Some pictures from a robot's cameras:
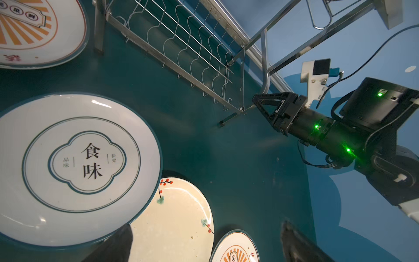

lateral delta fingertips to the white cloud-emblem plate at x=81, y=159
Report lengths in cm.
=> 18 left
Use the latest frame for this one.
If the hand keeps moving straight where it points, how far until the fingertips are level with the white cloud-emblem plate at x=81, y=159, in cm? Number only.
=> 12
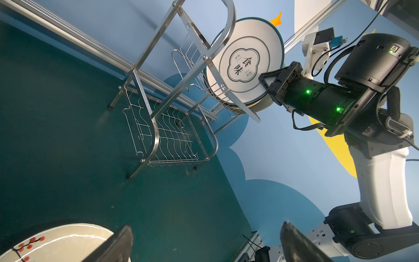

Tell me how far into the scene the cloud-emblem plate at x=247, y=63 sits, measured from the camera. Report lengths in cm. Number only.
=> 40
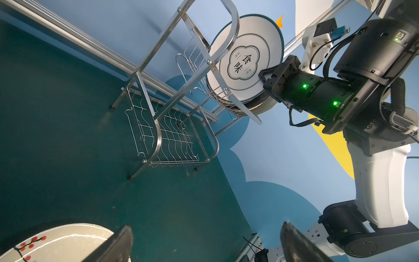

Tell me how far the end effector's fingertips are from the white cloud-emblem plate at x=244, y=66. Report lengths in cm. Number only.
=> 40
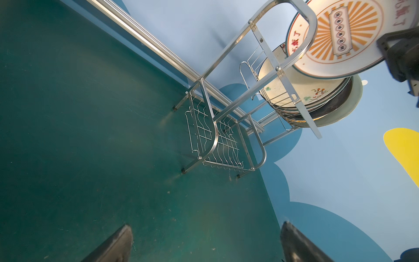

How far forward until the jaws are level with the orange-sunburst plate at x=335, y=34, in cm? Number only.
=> 30
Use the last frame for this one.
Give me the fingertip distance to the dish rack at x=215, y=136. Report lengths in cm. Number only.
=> 27
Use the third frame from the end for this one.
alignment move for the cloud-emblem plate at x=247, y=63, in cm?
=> 11 right; 9 up
